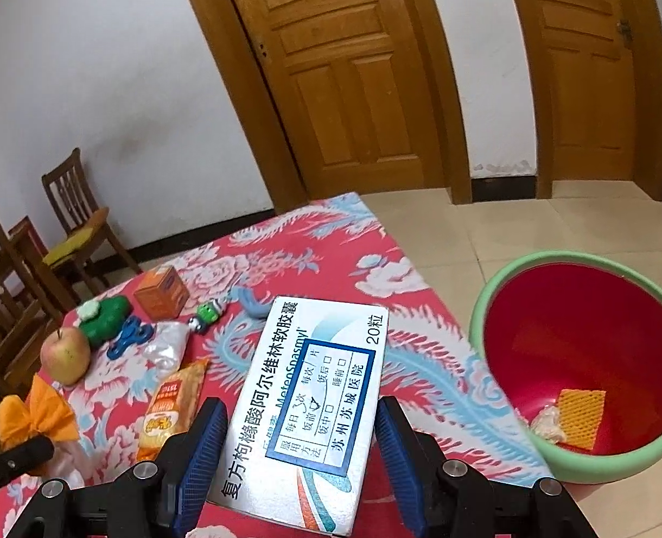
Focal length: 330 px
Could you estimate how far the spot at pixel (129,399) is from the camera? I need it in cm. I'd estimate 27.3 cm.
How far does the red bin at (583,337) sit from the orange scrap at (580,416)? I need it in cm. Around 12.0 cm.
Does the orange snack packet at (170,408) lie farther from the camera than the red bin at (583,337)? no
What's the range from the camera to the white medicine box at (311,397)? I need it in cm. The white medicine box at (311,397) sits about 10.7 cm away.
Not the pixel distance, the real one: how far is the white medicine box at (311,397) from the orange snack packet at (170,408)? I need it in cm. They're about 17.9 cm apart.
